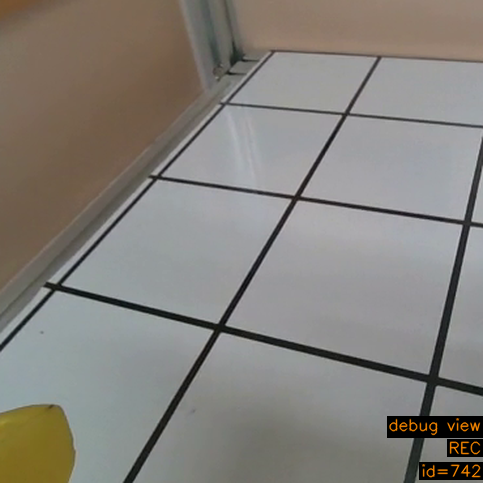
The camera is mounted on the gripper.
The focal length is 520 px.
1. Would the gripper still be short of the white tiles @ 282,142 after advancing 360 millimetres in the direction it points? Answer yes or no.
no
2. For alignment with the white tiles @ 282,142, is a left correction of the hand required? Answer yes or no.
yes
